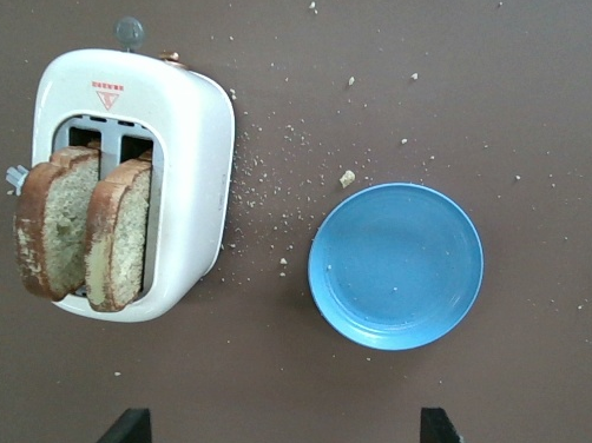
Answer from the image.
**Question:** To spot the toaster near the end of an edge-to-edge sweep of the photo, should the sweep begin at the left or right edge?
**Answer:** right

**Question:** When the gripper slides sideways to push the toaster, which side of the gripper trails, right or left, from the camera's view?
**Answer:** right

